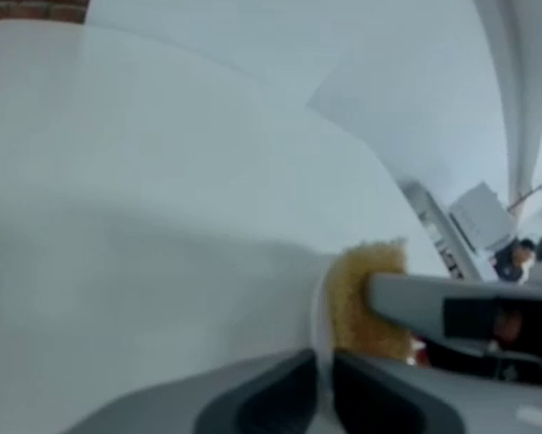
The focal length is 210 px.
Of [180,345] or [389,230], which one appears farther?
[389,230]

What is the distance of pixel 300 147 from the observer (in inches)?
10.84

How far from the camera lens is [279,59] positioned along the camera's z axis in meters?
0.336

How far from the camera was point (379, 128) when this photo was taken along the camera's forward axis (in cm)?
69.8

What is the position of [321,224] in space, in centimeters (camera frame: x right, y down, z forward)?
(4.7, 0.7, 19.4)

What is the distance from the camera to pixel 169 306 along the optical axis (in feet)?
0.310

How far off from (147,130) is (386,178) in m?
0.435

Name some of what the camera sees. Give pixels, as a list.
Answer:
- plate [320,320]

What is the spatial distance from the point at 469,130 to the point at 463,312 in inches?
46.85

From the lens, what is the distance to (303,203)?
0.200 m

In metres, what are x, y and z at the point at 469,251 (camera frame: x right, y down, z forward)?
(0.879, 0.134, 0.681)

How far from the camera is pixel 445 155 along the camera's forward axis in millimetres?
863

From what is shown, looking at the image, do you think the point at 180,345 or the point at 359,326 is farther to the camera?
the point at 359,326

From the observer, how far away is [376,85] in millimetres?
559

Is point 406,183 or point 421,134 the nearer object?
point 421,134

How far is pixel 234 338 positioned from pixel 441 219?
3.404 feet

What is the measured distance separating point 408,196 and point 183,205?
1282 millimetres

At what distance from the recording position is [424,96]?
0.590 m
